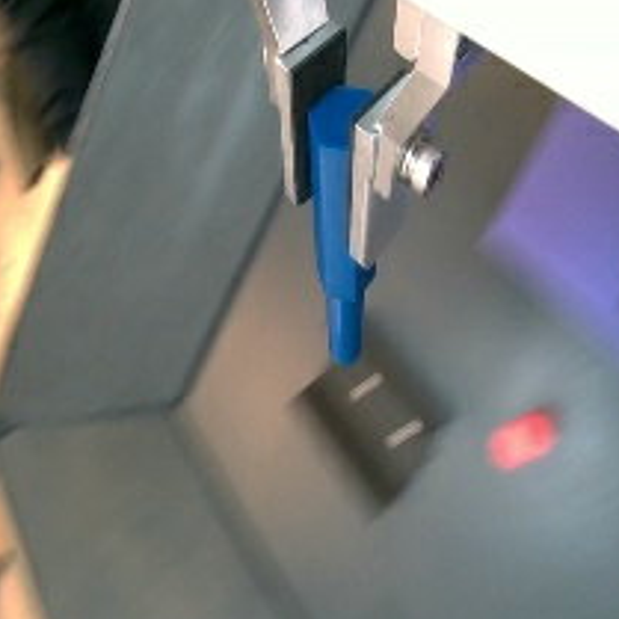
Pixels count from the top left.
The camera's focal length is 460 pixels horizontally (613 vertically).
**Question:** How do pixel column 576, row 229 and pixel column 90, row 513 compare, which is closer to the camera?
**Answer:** Pixel column 576, row 229

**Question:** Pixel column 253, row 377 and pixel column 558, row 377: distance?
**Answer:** About 31.9 cm

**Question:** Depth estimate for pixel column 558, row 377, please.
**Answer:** About 37.1 cm

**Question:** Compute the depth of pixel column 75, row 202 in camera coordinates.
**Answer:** About 51.9 cm

